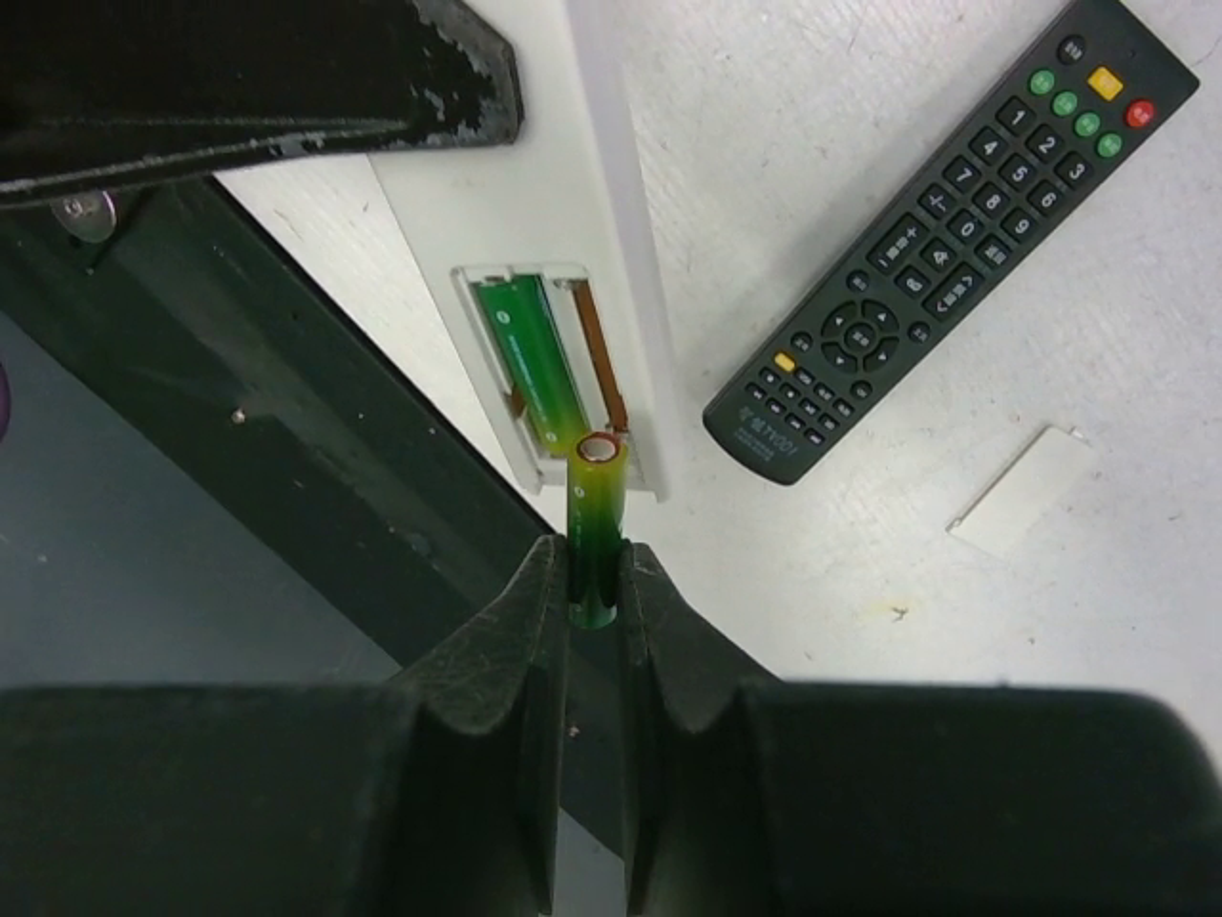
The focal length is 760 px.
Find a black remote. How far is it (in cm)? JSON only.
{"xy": [1096, 85], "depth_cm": 22.4}
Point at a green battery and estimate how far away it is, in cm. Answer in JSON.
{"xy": [516, 310], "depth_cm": 12.3}
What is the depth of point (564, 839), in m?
0.48
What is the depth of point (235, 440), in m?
0.37
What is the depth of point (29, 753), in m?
0.03
